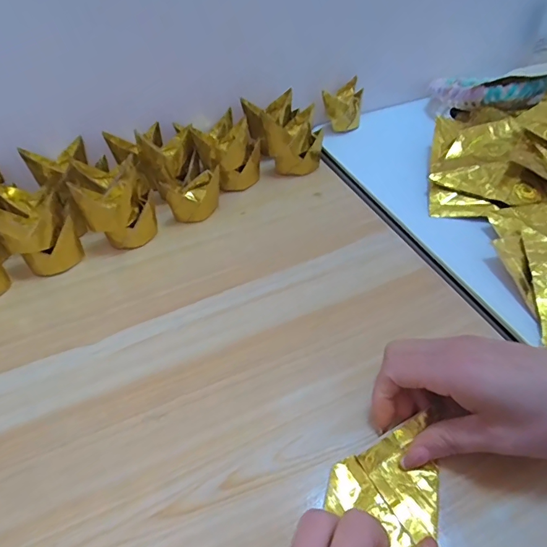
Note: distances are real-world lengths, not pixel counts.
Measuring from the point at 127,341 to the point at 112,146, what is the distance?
8.37 inches

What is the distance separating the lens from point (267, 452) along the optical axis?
261mm

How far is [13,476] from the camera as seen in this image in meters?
0.262

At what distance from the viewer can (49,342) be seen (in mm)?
337

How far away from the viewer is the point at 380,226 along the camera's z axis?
0.396 m

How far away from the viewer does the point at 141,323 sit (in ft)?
1.119

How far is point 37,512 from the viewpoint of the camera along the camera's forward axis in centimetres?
24.6

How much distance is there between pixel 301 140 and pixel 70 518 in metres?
0.374

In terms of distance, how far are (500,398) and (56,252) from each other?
365 millimetres

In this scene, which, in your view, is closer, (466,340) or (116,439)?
(466,340)

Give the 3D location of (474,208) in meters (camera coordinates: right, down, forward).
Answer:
(0.183, -0.059, 0.387)

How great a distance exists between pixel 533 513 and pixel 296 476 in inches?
5.15

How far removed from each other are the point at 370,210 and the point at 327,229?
0.171 feet

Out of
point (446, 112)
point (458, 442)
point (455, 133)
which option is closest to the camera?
point (458, 442)

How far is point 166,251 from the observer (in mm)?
399

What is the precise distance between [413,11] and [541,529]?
0.639 meters

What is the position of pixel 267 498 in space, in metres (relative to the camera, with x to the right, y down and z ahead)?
(-0.004, 0.128, 0.242)

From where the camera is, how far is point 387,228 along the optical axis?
1.290 feet

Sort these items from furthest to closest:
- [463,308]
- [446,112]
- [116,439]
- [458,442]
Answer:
[446,112] > [463,308] > [116,439] > [458,442]

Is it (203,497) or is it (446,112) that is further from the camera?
(446,112)

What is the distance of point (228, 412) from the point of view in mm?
281

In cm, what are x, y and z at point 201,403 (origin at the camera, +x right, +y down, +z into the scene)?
(-4.9, 8.8, 28.8)

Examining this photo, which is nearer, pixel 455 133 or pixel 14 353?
pixel 14 353
